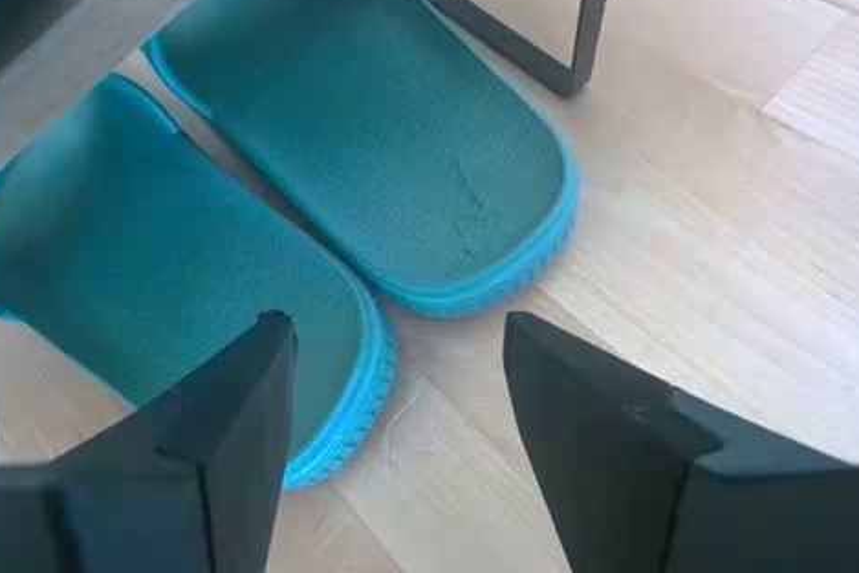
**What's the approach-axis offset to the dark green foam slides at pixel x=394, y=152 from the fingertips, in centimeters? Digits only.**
11.2

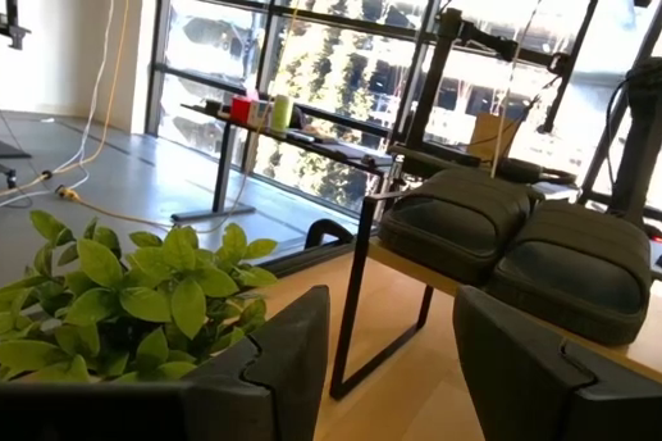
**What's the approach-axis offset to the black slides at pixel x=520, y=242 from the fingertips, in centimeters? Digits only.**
16.3

